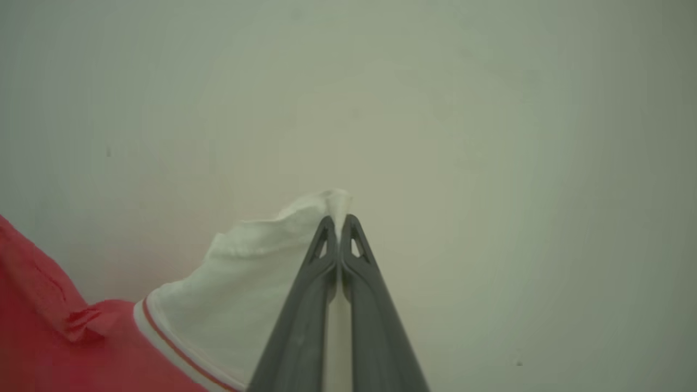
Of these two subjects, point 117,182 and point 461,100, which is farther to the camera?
point 117,182

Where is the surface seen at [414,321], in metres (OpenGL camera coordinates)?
(0.077, -0.123, -0.314)

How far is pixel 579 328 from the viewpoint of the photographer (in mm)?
293

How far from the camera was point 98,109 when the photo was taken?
34.5 cm

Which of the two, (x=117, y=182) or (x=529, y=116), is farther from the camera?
(x=117, y=182)

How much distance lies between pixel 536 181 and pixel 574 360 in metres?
0.212

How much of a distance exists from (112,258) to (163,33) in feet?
0.993

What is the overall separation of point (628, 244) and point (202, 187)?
1.645 ft

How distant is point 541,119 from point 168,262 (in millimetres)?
478

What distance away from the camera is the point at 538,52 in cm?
28.4

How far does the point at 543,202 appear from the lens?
11.49 inches

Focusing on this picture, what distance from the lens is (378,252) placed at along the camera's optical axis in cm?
31.7

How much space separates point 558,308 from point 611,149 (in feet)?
0.609

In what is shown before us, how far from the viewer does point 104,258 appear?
0.348 m

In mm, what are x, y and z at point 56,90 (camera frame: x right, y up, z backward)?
(-410, 178, -349)

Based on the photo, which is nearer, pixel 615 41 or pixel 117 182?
pixel 615 41

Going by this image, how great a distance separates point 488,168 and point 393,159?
0.106m

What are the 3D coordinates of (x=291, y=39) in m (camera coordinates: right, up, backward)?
(-0.069, 0.212, -0.314)

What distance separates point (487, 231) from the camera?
301 millimetres

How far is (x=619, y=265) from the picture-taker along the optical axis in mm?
285

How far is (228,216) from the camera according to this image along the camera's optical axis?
331mm
